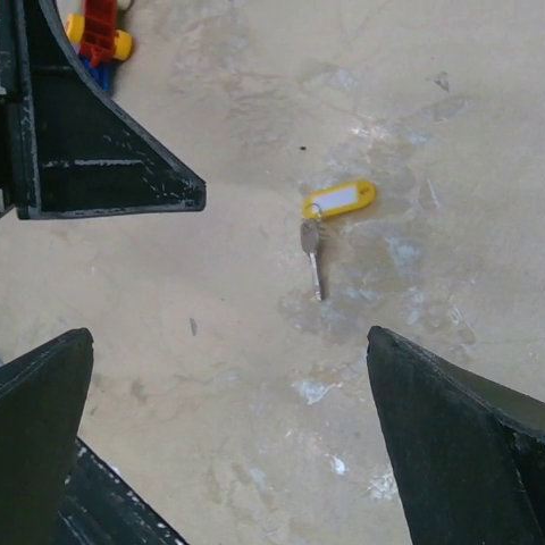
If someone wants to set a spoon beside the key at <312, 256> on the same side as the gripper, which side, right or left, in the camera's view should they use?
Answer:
left
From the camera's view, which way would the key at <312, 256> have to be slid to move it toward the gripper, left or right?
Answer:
left
